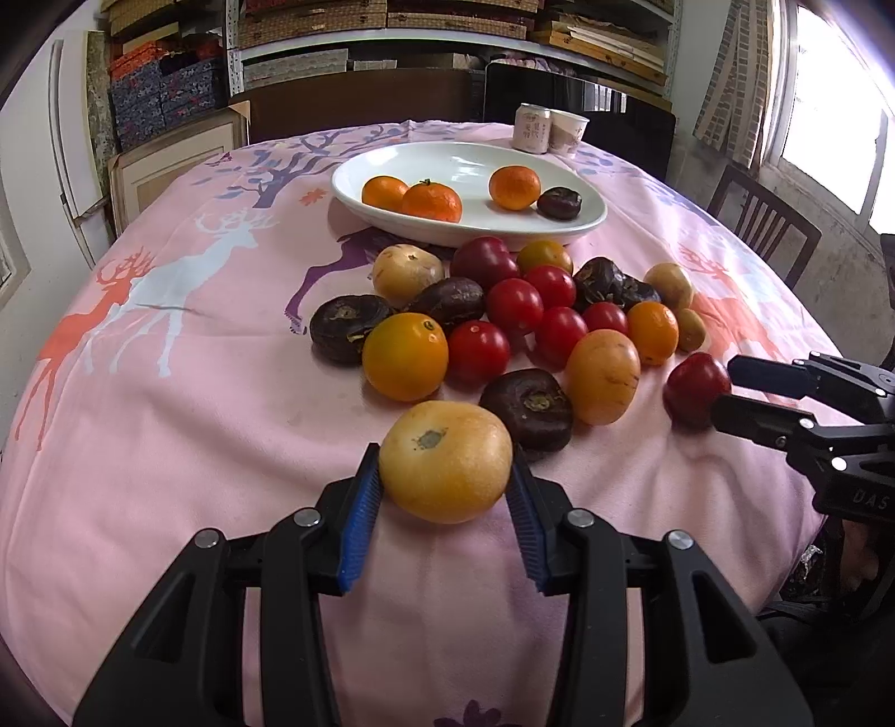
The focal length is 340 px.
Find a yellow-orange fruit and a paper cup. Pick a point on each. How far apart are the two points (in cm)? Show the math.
Yellow-orange fruit: at (447, 461), depth ~ 9.6 cm
Paper cup: at (568, 131), depth ~ 47.3 cm
Offset across the image ~ 49.6 cm
Depth offset = 47.3 - 9.6 = 37.7 cm
Straight-line distance = sqrt(offset across the image**2 + depth offset**2) = sqrt(49.6**2 + 37.7**2) = 62.3 cm
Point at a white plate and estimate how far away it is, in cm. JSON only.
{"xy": [391, 162], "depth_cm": 33.2}
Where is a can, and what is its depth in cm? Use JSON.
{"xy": [531, 128], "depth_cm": 47.1}
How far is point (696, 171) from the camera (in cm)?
110.9
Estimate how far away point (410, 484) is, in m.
0.095
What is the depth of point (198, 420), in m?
0.132
